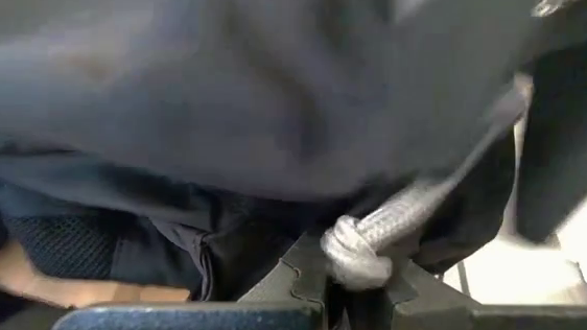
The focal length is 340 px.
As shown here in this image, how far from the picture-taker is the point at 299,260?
0.240 ft

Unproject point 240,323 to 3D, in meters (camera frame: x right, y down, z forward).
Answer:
(-0.005, 0.016, 0.033)

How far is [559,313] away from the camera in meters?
0.03

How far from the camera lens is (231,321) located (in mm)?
33

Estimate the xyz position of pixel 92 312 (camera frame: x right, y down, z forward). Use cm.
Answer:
(-2.0, 1.5, 3.3)

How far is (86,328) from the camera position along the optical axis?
3.3 centimetres

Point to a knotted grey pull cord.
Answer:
(383,234)

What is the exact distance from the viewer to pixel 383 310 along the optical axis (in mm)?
60

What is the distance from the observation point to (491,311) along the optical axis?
34mm

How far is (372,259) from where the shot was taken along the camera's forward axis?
0.236ft

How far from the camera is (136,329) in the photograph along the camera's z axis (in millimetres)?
34
